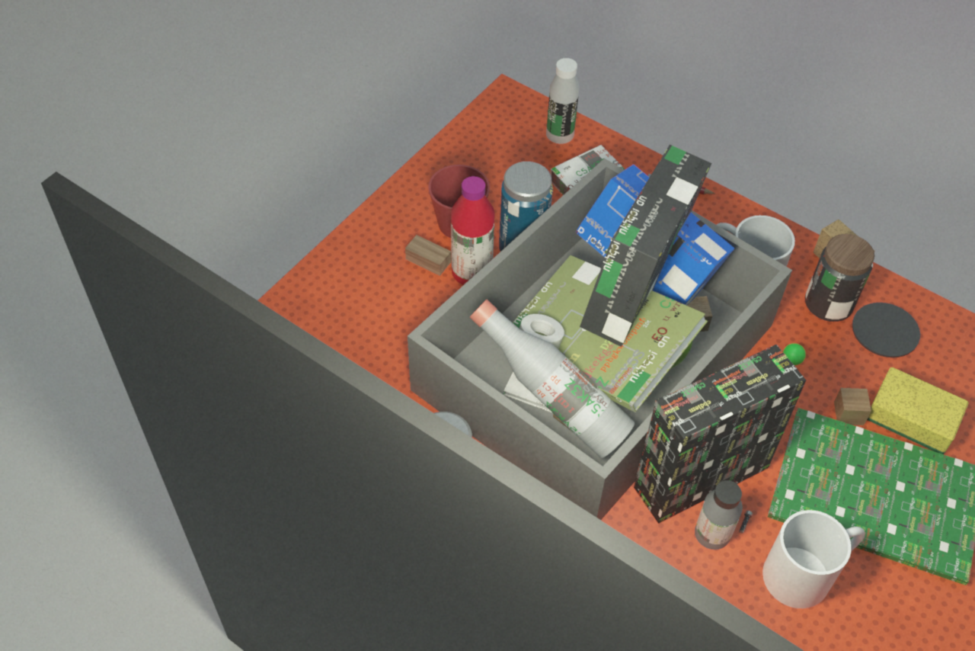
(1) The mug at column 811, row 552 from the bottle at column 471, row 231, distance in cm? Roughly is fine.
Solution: 58
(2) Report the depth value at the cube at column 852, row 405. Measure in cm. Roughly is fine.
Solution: 149
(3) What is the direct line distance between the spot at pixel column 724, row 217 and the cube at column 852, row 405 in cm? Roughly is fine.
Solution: 37
